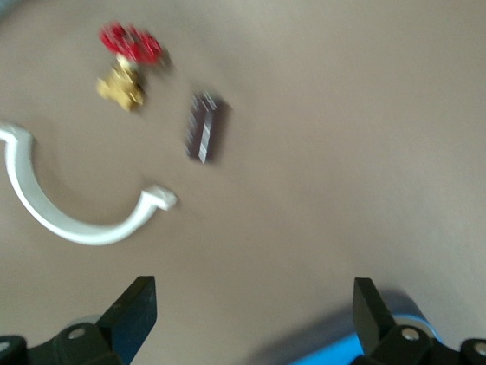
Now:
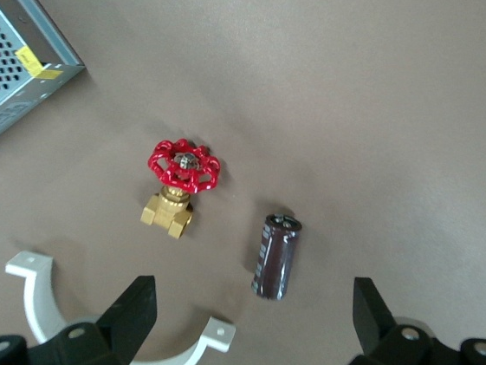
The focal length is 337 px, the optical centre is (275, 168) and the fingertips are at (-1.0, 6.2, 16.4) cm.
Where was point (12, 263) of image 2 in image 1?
out of view
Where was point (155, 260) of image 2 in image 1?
[112, 135]
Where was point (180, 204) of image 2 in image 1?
[130, 81]
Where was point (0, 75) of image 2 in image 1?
out of view
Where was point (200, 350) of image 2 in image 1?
[146, 206]
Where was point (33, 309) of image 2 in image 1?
[14, 172]
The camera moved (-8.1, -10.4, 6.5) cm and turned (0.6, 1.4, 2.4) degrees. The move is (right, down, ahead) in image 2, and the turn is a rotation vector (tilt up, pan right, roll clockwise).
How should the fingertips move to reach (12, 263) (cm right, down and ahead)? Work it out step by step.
Same point in image 1: out of view, so can't triangulate
Estimated depth: about 27.9 cm
Right of the camera: about -22.0 cm
Down from the camera: about 7.9 cm
Offset = (right, down, depth) - fingertips = (-22.0, 7.9, 27.9) - (-1.0, 6.2, 16.4) = (-21.0, 1.7, 11.5) cm
Between the fingers? no
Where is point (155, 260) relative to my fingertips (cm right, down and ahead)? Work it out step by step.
Same point in image 1: (112, 135)
Lens distortion: small
Without the rotation = (112, 135) rotated by (-0.6, -1.4, -2.4) degrees = (101, 145)
Shift in y = 145 - 260 = -115 px
Pixels from centre = 145 - 168 = -23 px
Depth = (focal length * move down - pixels from centre * move ahead) / shift = (337 * (-10.4) - (-23) * 6.5) / (-115) = (-3504.8 - (-149.5)) / (-115) = -3355.3 / (-115) = 29.2 cm
Right of the camera = (x - centre x) * depth / focal length = (155 - 275) * 29.2 / 337 = -10.4 cm
Down from the camera = (y - centre y) * depth / focal length = (260 - 168) * 29.2 / 337 = 8.0 cm
Offset = (right, down, depth) - fingertips = (-10.4, 8.0, 29.2) - (-1.0, 6.2, 16.4) = (-9.4, 1.8, 12.8) cm
Between the fingers? no
